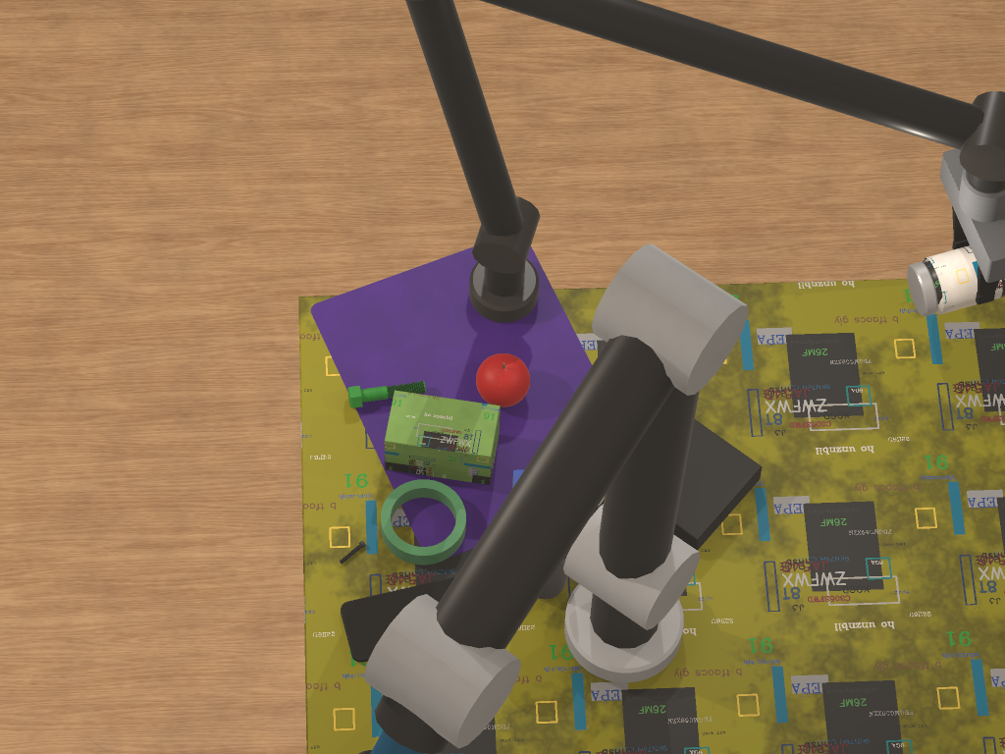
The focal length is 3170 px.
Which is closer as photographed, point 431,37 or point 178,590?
point 431,37

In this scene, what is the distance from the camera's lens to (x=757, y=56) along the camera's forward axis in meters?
3.257

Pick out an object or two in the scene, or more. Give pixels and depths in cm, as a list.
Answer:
- box (442, 437): 365.1 cm
- bolt (381, 393): 373.7 cm

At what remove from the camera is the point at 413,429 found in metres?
3.655

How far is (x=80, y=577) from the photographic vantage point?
4.607 metres

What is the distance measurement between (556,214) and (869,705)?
152.3cm

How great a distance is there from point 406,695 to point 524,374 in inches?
31.50

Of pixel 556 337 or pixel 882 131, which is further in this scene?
pixel 882 131

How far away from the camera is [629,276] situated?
298.8 cm

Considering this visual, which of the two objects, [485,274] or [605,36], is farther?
[485,274]

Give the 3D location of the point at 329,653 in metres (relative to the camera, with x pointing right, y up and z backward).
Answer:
(-0.196, -0.313, -3.594)

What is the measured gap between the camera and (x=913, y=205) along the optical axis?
194.84 inches

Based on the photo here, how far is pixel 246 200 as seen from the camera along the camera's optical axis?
492.8 cm

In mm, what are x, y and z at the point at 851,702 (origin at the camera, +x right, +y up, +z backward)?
(394, -367, -3578)

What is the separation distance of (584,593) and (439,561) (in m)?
0.177

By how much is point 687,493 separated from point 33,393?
1.427 meters

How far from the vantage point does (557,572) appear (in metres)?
3.559

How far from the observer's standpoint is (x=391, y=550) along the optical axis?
365.5 centimetres
